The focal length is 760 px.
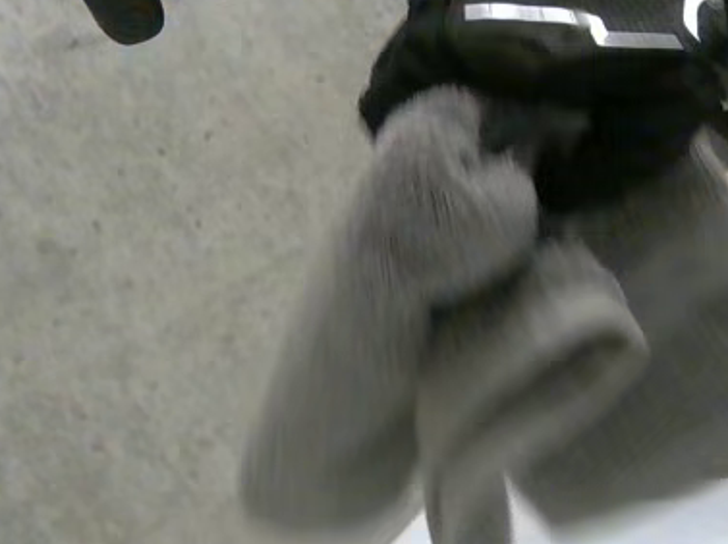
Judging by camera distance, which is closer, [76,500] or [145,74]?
[76,500]

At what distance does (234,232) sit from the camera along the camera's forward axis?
75.2 cm

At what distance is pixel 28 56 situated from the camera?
661mm

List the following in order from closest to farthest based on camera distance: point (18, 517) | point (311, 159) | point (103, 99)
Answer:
point (18, 517), point (103, 99), point (311, 159)

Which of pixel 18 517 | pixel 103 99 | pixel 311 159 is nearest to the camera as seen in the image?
pixel 18 517

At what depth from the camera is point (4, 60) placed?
2.121ft

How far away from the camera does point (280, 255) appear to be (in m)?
0.779

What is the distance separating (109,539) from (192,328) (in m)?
0.180

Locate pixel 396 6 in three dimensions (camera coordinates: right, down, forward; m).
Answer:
(0.044, -0.361, 1.005)

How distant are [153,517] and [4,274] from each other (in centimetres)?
22.4

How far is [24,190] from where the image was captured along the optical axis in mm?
632

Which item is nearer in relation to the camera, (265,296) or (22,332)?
(22,332)

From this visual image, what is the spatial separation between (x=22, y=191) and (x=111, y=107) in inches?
4.68

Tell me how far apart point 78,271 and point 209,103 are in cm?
22.5

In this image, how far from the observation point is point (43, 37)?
674mm

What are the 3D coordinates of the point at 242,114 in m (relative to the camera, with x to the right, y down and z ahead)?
(-0.126, -0.165, 0.793)

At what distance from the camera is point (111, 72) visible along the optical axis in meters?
0.708

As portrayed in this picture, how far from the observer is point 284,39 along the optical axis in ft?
2.814

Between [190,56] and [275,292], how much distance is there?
0.831 feet

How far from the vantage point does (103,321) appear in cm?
64.8

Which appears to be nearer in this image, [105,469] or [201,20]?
[105,469]

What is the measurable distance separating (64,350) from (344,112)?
1.385 feet

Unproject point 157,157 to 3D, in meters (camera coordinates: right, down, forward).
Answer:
(-0.191, -0.108, 0.718)
